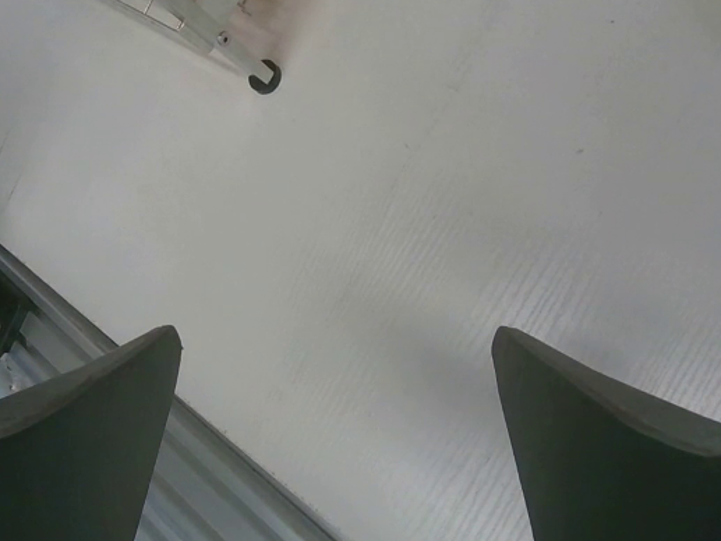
> Let me check the distance from the surface at x=433, y=140 to the surface at x=566, y=50. Tell me briefly.
8.7 cm
> the depth at the surface at x=551, y=307? Tell me briefly.
29.3 cm, roughly.
> how far away is the surface at x=318, y=11 from the camera in this shot
Tell me briefly.
Estimated at 37.7 cm.
> Which lies at a shorter distance from the camera: the surface at x=386, y=70 or the surface at x=487, y=400? Tell me briefly.
The surface at x=487, y=400 is closer to the camera.
> Depth to the surface at x=566, y=50, please. Tell me briefly.
Its depth is about 30.8 cm.
> How far back from the lens is the surface at x=433, y=140? Tell me briefly.
Estimated at 33.2 cm.
